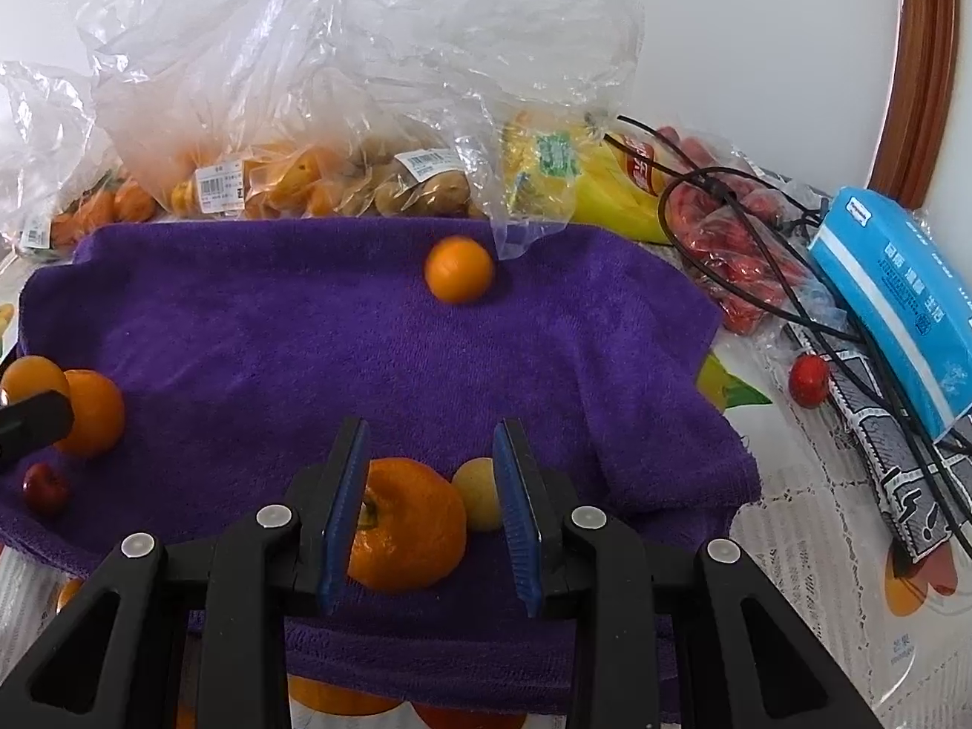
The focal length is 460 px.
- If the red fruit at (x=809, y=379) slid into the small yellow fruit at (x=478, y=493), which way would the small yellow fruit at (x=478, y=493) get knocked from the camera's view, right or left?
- left
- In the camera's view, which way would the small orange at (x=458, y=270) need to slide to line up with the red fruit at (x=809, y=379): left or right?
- right
